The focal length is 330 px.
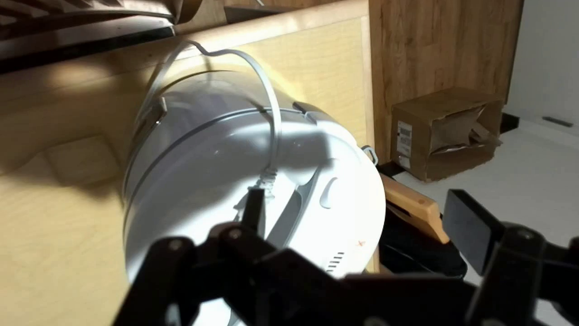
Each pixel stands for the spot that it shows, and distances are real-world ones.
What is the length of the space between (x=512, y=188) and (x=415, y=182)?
15.78 inches

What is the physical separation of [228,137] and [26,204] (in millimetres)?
373

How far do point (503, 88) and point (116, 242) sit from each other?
2.099 m

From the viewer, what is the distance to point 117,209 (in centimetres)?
50.6

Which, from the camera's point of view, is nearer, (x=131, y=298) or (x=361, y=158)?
(x=131, y=298)

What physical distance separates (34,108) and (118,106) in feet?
0.300

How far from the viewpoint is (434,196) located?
4.897 ft

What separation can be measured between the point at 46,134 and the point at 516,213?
1538 mm

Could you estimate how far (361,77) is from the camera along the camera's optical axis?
57.2cm

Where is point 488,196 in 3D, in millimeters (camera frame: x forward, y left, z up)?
(1443, -854, -141)

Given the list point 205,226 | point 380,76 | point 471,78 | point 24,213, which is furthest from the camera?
point 471,78

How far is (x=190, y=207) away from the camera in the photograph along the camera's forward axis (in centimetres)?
26.3

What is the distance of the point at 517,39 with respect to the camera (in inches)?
69.50

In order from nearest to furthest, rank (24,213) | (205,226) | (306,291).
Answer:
(306,291), (205,226), (24,213)

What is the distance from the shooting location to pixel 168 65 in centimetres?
44.7

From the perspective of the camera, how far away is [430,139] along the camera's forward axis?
1.465 meters

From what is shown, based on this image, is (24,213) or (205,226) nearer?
(205,226)

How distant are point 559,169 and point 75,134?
1.881m

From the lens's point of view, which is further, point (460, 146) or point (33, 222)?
point (460, 146)

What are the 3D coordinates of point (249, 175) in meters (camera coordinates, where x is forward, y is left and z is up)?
(0.272, 0.035, -0.010)

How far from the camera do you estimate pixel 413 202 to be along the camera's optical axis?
66.7 cm

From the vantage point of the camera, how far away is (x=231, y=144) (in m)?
0.260

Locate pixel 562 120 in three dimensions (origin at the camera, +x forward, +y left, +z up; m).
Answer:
(1.687, -1.375, 0.221)
